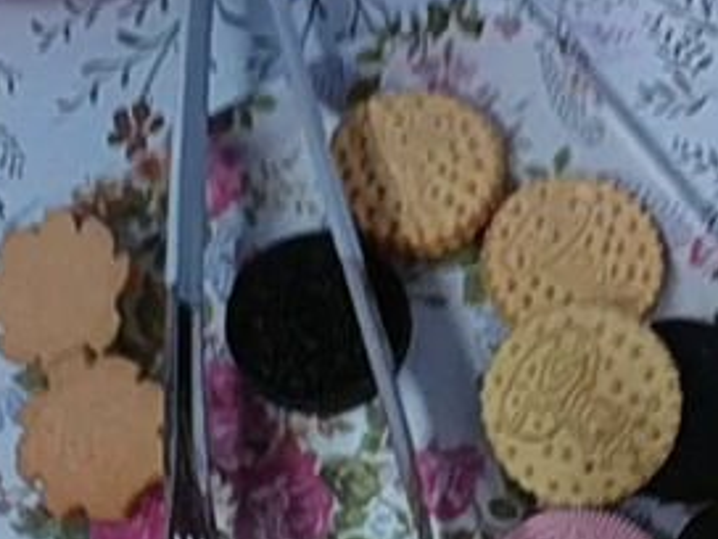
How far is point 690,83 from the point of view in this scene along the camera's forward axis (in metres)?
0.255

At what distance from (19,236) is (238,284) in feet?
0.205

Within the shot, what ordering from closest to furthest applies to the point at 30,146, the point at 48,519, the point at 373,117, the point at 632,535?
the point at 632,535, the point at 48,519, the point at 373,117, the point at 30,146

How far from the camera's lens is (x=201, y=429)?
0.212 m

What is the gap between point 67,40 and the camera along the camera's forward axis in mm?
277

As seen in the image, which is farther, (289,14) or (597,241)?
(289,14)

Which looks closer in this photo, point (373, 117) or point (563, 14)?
point (373, 117)

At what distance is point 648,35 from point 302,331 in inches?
5.57

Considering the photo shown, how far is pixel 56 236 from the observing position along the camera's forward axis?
0.230 meters

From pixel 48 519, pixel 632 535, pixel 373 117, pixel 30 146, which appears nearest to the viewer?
pixel 632 535

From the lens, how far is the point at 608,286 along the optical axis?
0.219 meters

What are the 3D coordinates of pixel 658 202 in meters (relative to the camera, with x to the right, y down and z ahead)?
(0.079, -0.017, 0.228)

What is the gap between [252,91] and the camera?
25.3 centimetres

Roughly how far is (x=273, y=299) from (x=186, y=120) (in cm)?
5.4

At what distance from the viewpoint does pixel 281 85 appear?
0.246 m

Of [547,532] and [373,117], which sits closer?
[547,532]

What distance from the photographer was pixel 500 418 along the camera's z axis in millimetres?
211

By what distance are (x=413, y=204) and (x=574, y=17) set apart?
88 mm

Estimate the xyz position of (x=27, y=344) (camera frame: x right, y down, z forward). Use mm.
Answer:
(-86, 21, 224)

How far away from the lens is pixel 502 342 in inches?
8.39

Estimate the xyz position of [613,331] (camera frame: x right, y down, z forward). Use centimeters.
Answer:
(5.8, 1.5, 19.9)

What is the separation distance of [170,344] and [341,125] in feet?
0.263

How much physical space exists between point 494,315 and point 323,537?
7.1 centimetres
